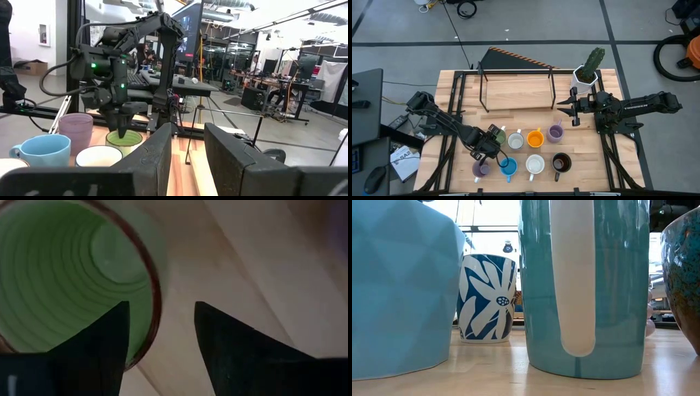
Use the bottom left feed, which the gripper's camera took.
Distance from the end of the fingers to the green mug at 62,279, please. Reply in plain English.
The distance from the fingertips to the green mug at 62,279 is 3.1in.

